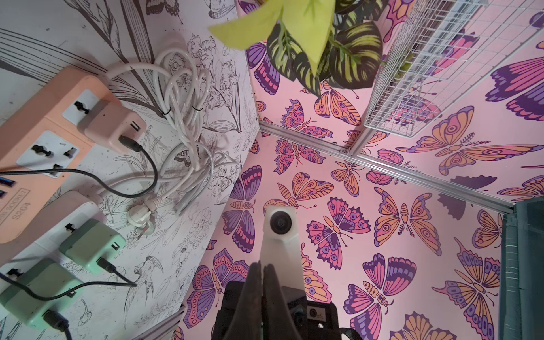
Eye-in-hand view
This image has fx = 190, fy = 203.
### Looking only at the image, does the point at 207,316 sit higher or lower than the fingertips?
Lower

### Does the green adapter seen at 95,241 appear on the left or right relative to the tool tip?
Left

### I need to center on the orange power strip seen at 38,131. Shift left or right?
Left

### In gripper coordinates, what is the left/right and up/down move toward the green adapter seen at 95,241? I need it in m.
Left 0.190 metres / down 0.080 metres

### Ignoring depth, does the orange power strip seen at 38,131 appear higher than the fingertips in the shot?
Yes

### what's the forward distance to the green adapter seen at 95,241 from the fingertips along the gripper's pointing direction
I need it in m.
0.094 metres

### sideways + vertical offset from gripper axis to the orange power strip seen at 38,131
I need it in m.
Left 0.197 metres / up 0.038 metres

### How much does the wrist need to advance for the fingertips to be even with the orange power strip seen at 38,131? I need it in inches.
3.9 inches

